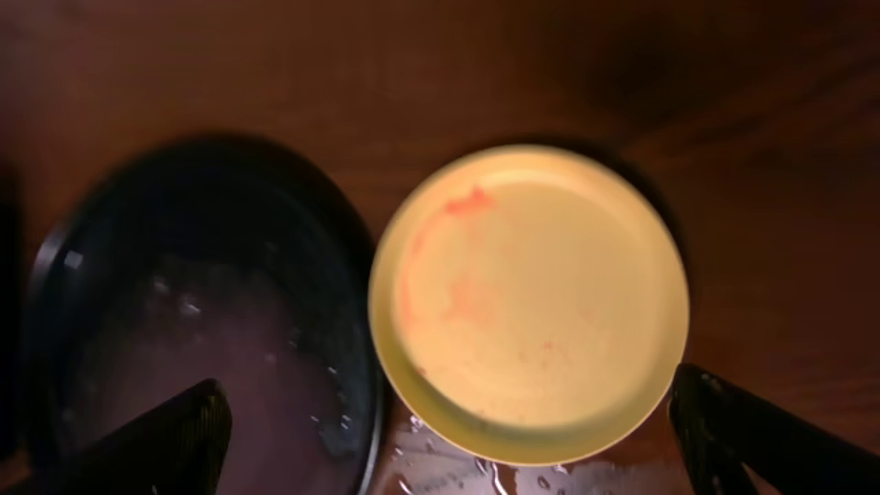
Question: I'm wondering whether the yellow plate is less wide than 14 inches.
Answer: yes

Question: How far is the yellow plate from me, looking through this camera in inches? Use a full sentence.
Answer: Looking through the camera, the yellow plate is about 11.0 inches away.

